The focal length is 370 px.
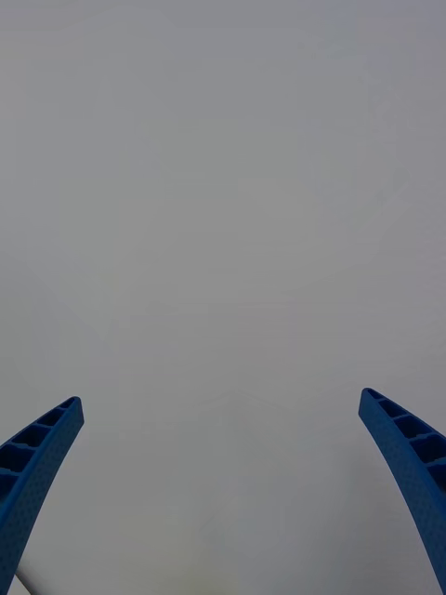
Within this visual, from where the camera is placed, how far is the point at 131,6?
0.327 metres

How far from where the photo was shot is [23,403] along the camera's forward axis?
351 millimetres
